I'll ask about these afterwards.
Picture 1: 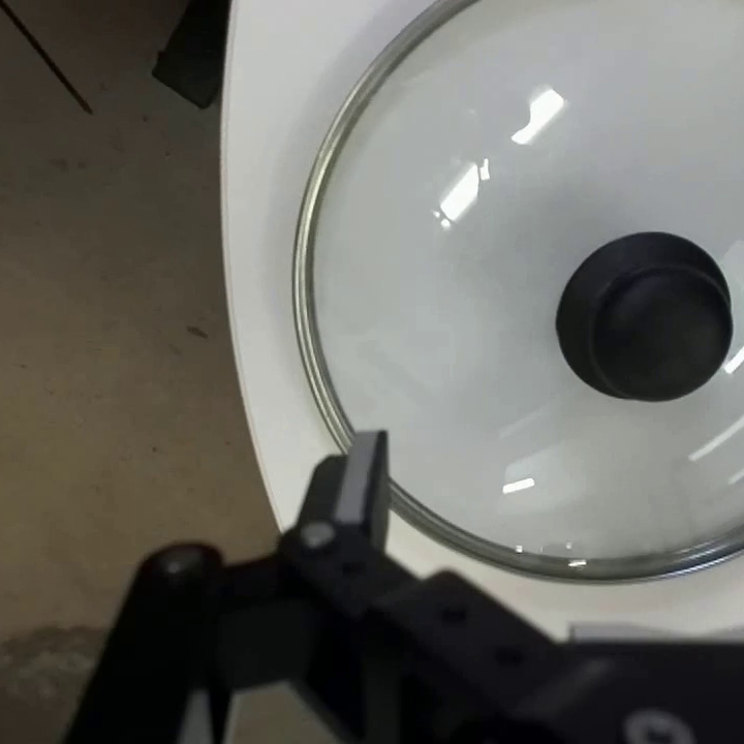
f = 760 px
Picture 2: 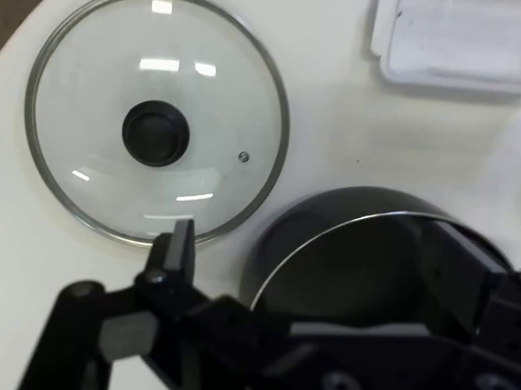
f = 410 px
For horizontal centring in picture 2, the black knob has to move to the right.
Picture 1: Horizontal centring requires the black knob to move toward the left.
